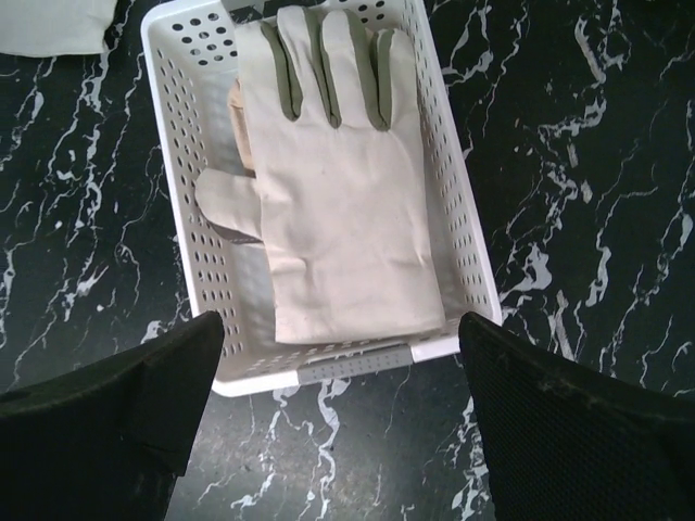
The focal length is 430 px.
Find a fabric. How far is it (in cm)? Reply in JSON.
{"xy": [339, 183], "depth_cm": 33.1}
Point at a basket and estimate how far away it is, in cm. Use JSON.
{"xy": [189, 43], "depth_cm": 34.8}
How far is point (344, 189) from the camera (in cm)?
33.0
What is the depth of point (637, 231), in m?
0.363
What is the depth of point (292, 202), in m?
0.333
